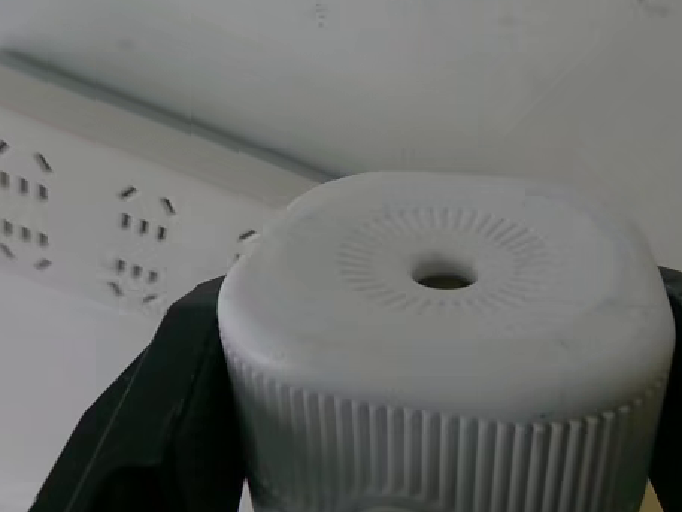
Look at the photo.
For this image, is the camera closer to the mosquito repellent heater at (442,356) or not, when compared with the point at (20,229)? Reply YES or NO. YES.
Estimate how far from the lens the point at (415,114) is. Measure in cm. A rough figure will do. Roughly 19cm.
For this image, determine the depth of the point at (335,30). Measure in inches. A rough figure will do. Roughly 7in.
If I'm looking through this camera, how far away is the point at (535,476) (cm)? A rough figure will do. Roughly 6cm.
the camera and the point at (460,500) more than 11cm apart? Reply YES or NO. NO.
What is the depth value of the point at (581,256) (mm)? Roughly 77mm.
